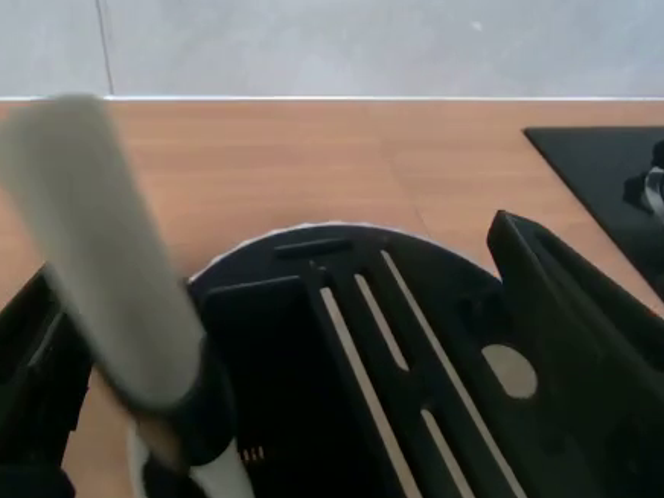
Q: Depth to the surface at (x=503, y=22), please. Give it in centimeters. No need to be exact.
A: That's 62 cm.
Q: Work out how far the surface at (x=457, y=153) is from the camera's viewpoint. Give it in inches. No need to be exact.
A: The depth is 23 in.
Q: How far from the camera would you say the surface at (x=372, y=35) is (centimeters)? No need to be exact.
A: Close to 60 cm.
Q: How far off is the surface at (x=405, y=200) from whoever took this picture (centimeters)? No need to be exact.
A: Estimated at 52 cm.
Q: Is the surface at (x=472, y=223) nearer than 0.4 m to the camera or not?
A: No
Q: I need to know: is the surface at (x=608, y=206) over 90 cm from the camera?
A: No
